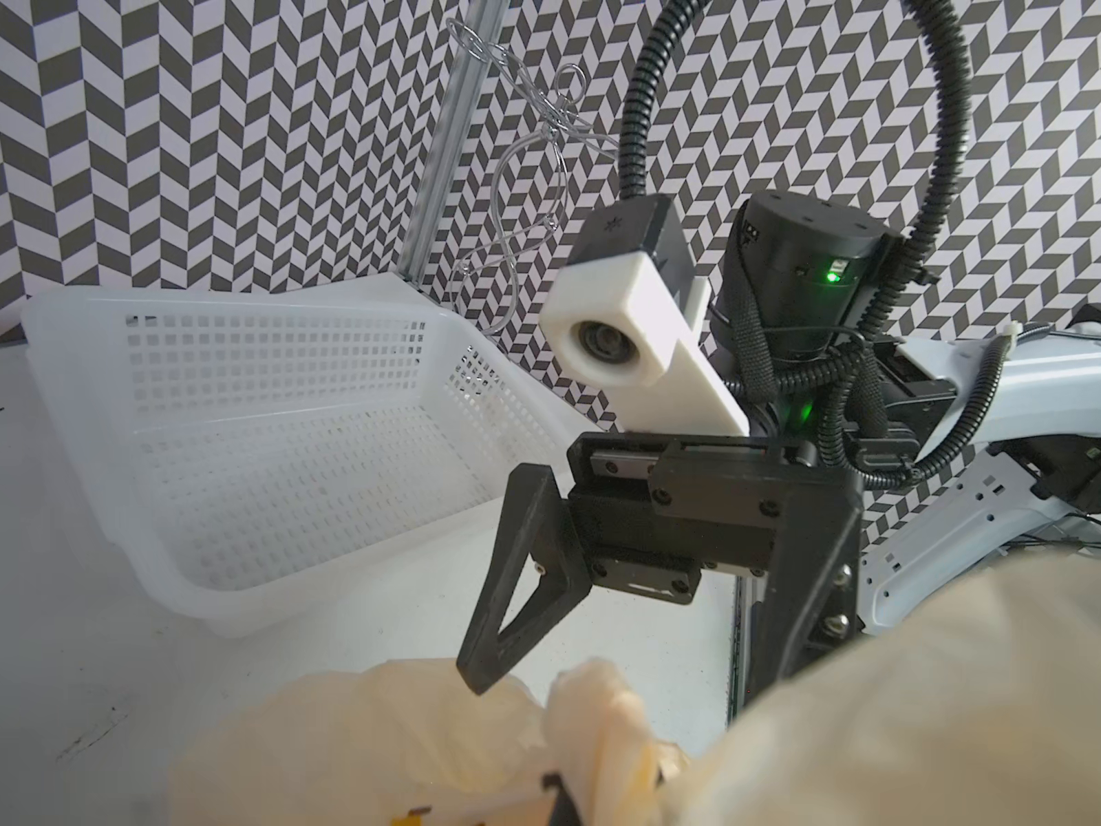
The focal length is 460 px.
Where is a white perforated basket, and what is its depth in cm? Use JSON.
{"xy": [288, 431], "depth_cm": 45.4}
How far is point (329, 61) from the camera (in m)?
0.490
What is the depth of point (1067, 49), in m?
0.484
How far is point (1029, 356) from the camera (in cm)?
27.9
